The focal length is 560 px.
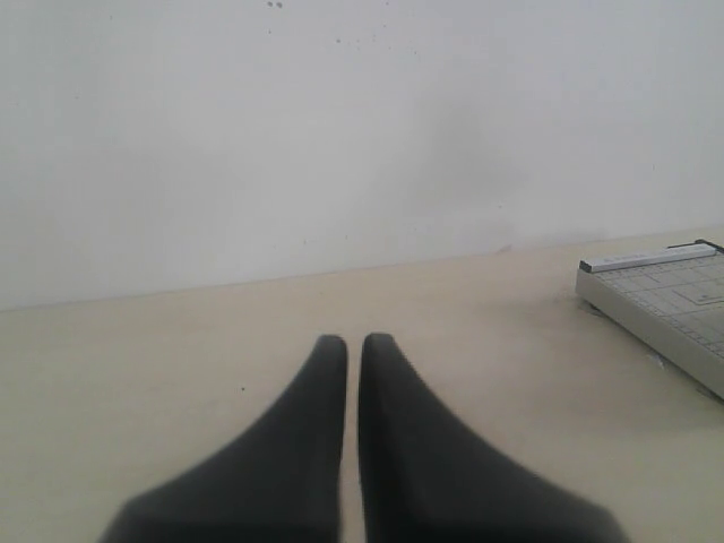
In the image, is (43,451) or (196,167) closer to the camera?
(43,451)

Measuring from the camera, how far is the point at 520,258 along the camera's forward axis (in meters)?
0.737

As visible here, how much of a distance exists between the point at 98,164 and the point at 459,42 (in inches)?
16.44

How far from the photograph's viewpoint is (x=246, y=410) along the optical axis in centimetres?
46.8

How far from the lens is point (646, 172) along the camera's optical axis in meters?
0.762

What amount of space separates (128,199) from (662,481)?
21.90 inches

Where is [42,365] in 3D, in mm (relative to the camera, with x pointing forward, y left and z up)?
(548, 308, -115)

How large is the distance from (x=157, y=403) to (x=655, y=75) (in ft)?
2.253

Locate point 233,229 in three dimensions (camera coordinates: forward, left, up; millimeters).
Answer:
(657, 148, 22)

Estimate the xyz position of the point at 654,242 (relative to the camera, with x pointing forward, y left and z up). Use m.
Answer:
(0.773, -0.407, 0.006)

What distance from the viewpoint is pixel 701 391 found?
0.461 m

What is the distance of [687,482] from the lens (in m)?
0.373

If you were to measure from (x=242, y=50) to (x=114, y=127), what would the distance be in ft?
0.510

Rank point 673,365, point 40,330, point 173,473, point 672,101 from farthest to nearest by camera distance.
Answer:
point 672,101, point 40,330, point 673,365, point 173,473

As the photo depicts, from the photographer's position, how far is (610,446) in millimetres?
408

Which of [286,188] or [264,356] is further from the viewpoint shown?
[286,188]

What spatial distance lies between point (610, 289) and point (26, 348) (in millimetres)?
601

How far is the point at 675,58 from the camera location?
705 millimetres

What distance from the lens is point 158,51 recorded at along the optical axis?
0.568 metres

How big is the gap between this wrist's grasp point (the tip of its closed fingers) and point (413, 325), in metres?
0.473

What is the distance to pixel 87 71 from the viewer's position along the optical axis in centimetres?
56.1

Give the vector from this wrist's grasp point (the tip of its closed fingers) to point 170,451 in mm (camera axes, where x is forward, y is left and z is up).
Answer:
(308, 145, -124)

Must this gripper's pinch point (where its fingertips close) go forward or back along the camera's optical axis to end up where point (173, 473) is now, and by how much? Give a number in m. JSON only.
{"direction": "forward", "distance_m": 0.284}

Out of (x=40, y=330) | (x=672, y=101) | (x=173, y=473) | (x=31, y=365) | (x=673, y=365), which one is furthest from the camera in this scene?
(x=672, y=101)

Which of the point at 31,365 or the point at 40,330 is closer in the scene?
the point at 31,365

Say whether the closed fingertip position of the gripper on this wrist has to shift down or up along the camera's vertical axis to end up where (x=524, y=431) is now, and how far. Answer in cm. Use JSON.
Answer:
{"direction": "down", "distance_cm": 10.9}

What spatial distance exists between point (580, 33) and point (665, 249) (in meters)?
0.271
